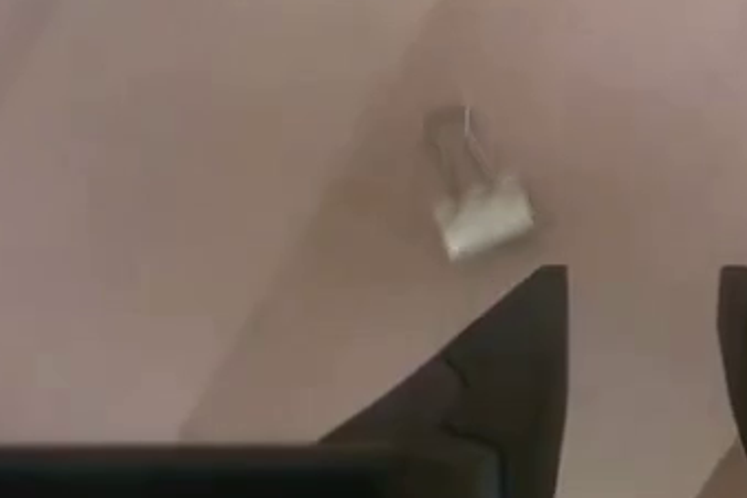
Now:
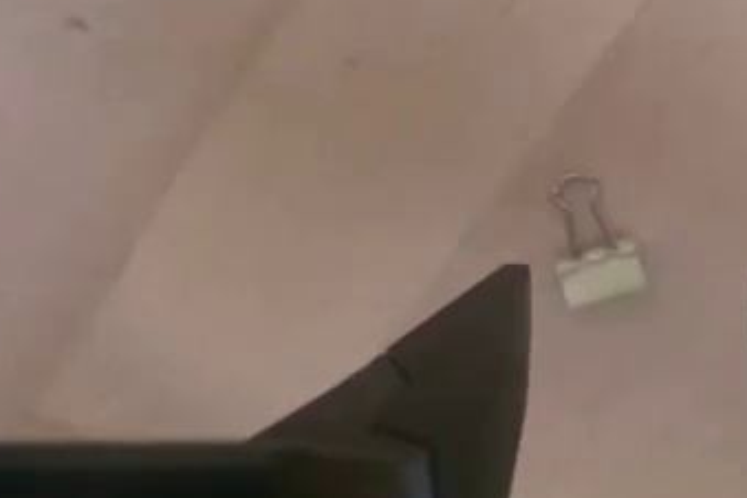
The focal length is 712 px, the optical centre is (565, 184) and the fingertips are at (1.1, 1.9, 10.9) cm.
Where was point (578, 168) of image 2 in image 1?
[444, 98]
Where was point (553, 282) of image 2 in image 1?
[431, 227]
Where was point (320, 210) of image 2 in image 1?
[154, 171]
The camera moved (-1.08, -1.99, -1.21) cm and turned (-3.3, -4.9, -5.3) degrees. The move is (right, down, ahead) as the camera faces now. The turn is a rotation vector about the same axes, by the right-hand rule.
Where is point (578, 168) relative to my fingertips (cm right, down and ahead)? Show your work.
Same point in image 1: (444, 98)
Lens distortion: small
Corrected for the turn = (444, 98) rotated by (3.3, 4.9, 5.3) degrees = (515, 49)
Parallax in y = 49 - 168 = -119 px
Pixels from centre = 49 - 184 = -135 px
Depth = (focal length × move down - pixels from centre × move ahead) / parallax = (712 × (-1.99) - (-135) × (-1.21)) / (-119) = (-1416.88 - 163.35) / (-119) = -1580.23 / (-119) = 13.3 cm
Right of the camera = (x - centre x) × depth / focal length = (578 - 565) × 13.3 / 712 = 0.2 cm
Down from the camera = (y - centre y) × depth / focal length = (168 - 184) × 13.3 / 712 = -0.3 cm
Offset = (right, down, depth) - fingertips = (0.2, -0.3, 13.3) - (1.1, 1.9, 10.9) = (-0.9, -2.2, 2.4) cm
If I closed now, would that point be between the fingertips? no
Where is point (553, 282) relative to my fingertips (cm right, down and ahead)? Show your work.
Same point in image 1: (431, 227)
Lens distortion: small
Corrected for the turn = (431, 227) rotated by (3.3, 4.9, 5.3) degrees = (492, 176)
Parallax in y = 176 - 282 = -106 px
Pixels from centre = 176 - 184 = -8 px
Depth = (focal length × move down - pixels from centre × move ahead) / parallax = (712 × (-1.99) - (-8) × (-1.21)) / (-106) = (-1416.88 - 9.68) / (-106) = -1426.56 / (-106) = 13.5 cm
Right of the camera = (x - centre x) × depth / focal length = (553 - 565) × 13.5 / 712 = -0.2 cm
Down from the camera = (y - centre y) × depth / focal length = (282 - 184) × 13.5 / 712 = 1.9 cm
Offset = (right, down, depth) - fingertips = (-0.2, 1.9, 13.5) - (1.1, 1.9, 10.9) = (-1.3, 0.0, 2.6) cm
If I closed now, would that point be between the fingertips? no
